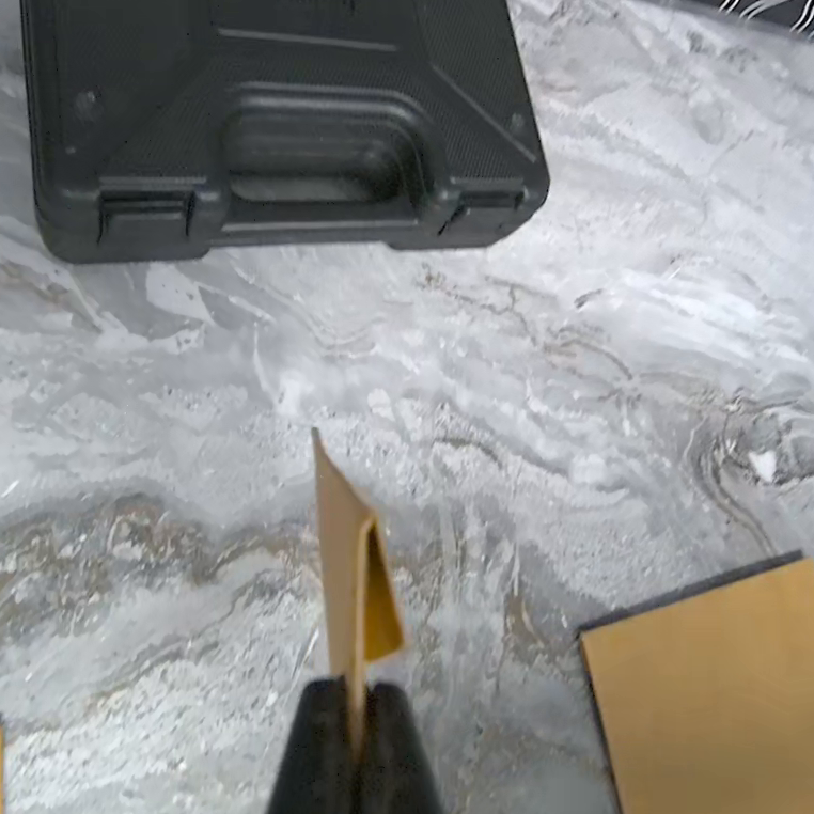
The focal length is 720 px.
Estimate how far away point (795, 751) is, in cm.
38.1
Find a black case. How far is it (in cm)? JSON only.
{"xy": [276, 67], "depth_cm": 30.2}
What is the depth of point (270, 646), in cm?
30.0
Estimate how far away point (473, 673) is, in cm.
33.1
